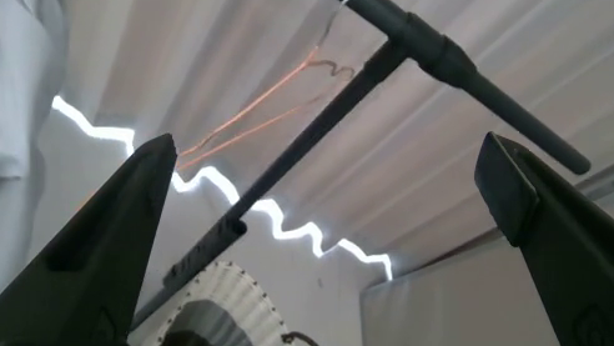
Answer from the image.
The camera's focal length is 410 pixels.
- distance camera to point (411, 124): 112.8 cm
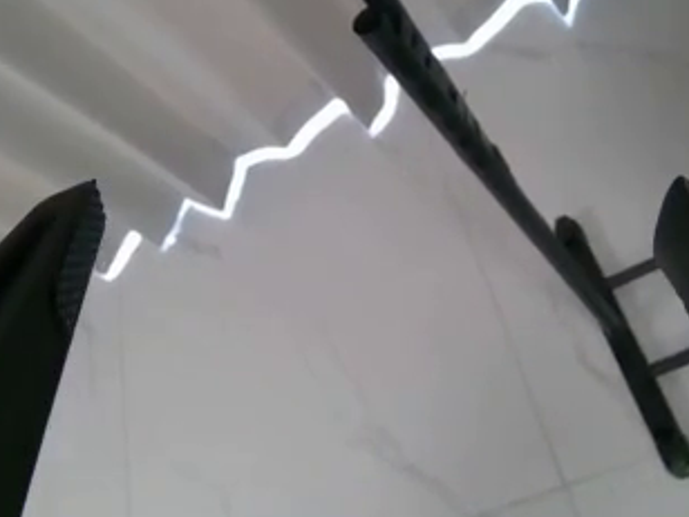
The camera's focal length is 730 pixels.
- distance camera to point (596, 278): 103.1 cm
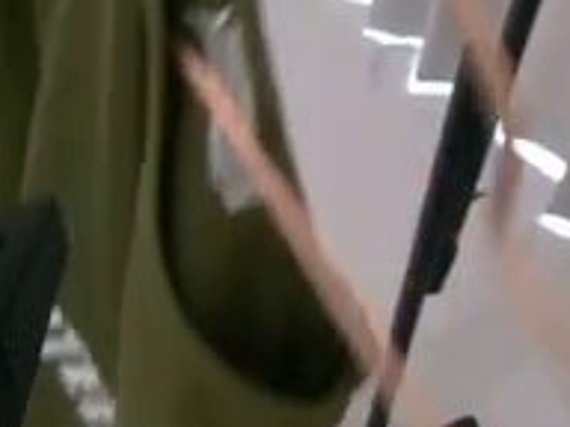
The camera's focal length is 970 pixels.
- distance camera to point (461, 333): 139.8 cm
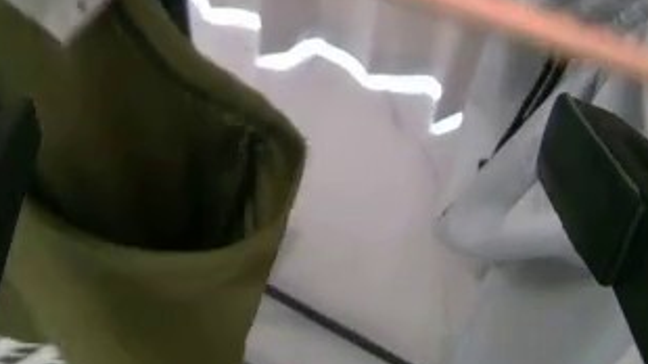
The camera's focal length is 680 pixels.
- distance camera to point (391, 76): 145.0 cm
